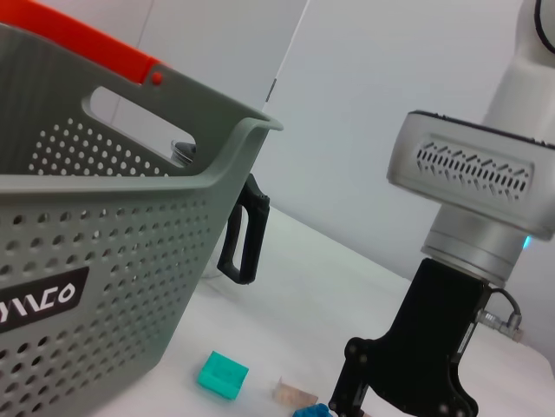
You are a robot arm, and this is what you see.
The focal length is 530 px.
I'd like to know the width of the teal block.
A: 3.1 cm
B: 6.0 cm
A
how far away is the teal block from the camera in this shot
A: 66.3 cm
B: 23.2 cm
C: 39.2 cm
D: 111.9 cm
C
